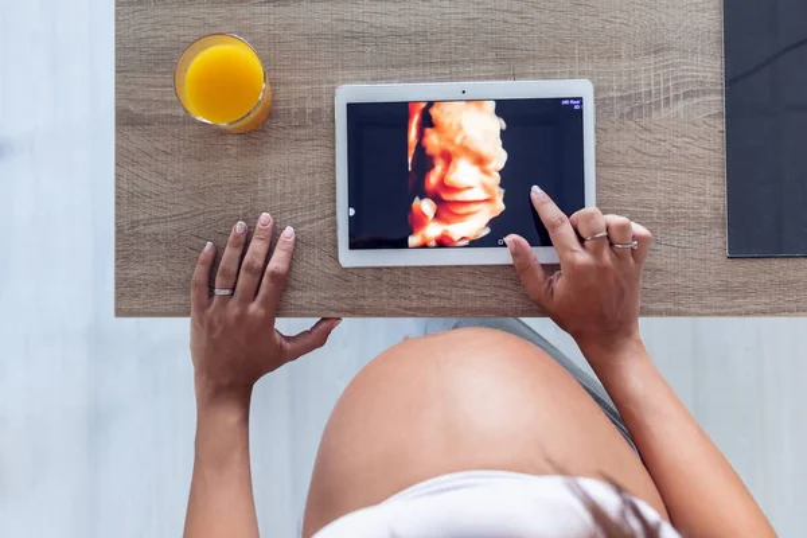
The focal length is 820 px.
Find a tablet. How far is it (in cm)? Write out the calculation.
Location: (457, 167)
Edges: (336, 197), (592, 137)
Span in pixels = √((592 - 336)² + (197 - 137)²) = 263 px
Actual span ≈ 24.0 cm
Depth = focal length × actual span / span in pixels = 820 × 24.0 / 263 = 74.8 cm
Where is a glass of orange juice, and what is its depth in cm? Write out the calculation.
Location: (223, 84)
Edges: (188, 46), (261, 124)
Span in pixels = √((261 - 188)² + (124 - 46)²) = 107 px
Actual span ≈ 9.6 cm
Depth = focal length × actual span / span in pixels = 820 × 9.6 / 107 = 73.6 cm
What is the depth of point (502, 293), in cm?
76.4
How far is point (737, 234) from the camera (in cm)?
75.5
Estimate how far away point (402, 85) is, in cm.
75.6
